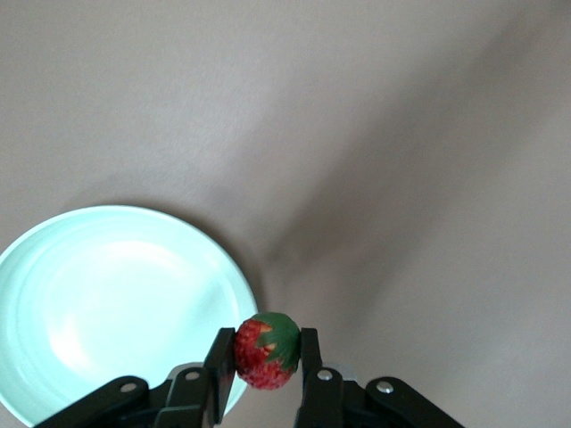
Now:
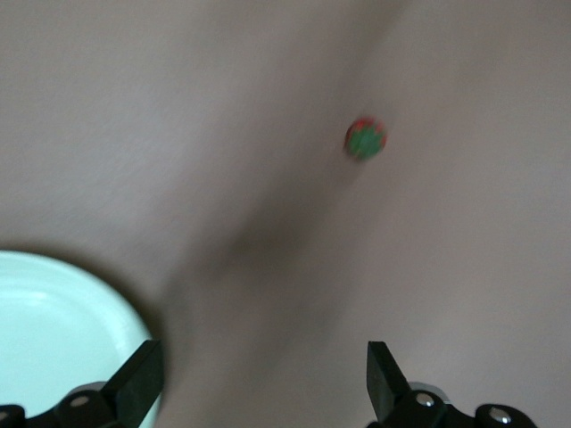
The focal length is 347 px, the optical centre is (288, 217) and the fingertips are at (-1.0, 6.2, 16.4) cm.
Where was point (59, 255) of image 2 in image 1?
[174, 213]
